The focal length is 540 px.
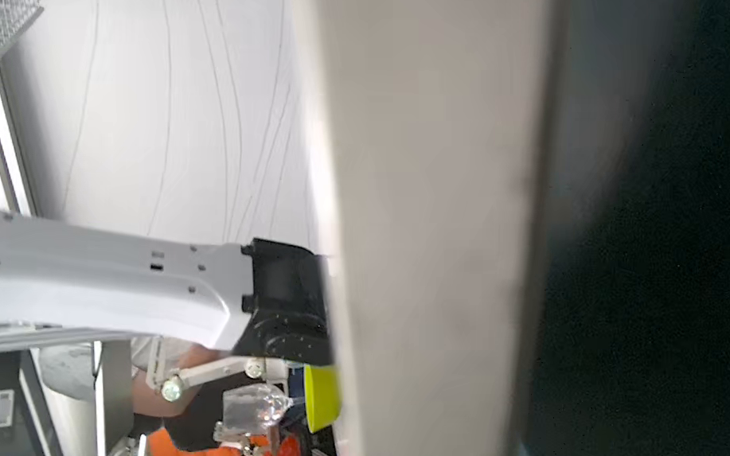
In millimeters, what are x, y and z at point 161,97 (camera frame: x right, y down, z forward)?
(-232, -141, 654)

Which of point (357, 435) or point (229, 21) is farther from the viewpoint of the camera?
point (229, 21)

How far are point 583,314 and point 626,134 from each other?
0.073 meters

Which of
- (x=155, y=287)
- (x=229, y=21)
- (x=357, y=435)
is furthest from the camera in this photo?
(x=229, y=21)

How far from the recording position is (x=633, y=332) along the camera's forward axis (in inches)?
7.55

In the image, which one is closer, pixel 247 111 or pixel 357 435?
pixel 357 435

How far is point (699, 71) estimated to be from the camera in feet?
0.532

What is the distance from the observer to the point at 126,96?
0.648 meters

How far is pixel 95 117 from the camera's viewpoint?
65.4cm

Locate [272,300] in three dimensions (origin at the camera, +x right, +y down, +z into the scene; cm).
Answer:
(-6.4, 4.9, 39.5)

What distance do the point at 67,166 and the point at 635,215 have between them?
665 mm

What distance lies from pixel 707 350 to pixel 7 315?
0.373 metres

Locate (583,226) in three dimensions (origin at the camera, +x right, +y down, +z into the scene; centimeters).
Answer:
(9.4, -0.1, 22.1)

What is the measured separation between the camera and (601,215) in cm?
20.9

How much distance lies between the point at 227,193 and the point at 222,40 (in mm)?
185

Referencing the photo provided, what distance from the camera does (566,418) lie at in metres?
0.232

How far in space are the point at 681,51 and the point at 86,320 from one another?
36.1cm

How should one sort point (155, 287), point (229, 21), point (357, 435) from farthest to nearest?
1. point (229, 21)
2. point (155, 287)
3. point (357, 435)

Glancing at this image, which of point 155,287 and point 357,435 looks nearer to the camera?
point 357,435

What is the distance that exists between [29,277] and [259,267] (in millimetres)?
139

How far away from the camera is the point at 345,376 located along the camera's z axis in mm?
47

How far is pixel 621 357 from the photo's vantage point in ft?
0.649

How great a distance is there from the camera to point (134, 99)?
2.133 feet
